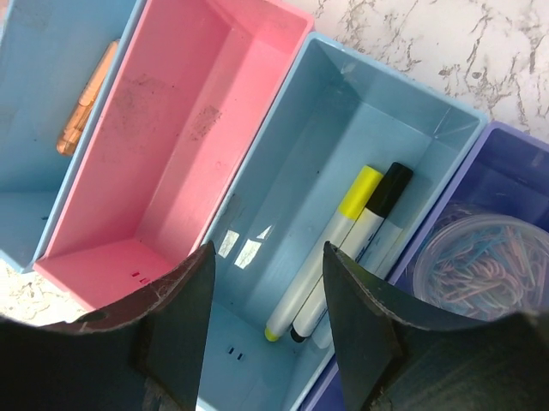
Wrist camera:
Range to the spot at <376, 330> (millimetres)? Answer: around 72 millimetres
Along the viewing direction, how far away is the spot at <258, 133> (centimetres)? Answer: around 13.7 centimetres
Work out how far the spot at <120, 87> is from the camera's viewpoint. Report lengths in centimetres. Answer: around 15.7 centimetres
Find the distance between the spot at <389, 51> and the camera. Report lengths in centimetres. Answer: around 19.0 centimetres
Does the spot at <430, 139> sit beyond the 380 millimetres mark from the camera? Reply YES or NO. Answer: NO
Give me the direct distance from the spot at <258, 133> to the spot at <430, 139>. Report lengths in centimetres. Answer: around 10.3 centimetres
